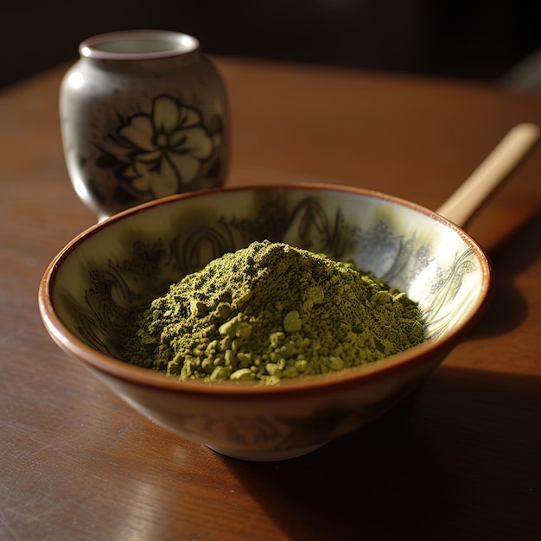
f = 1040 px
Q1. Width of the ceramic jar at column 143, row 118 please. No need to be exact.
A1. The width of the ceramic jar at column 143, row 118 is 3 inches.

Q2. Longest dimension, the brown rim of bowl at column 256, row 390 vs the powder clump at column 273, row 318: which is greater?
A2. Taking the brown rim of bowl at column 256, row 390 and the powder clump at column 273, row 318 at their real sizes, the bigger is the brown rim of bowl.

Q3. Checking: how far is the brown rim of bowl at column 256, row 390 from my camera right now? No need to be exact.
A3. The brown rim of bowl at column 256, row 390 has a depth from the camera of 10 inches.

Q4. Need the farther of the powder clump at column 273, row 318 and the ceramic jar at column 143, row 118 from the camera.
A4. Depth comparison of the powder clump at column 273, row 318 and the ceramic jar at column 143, row 118: the farther is the ceramic jar.

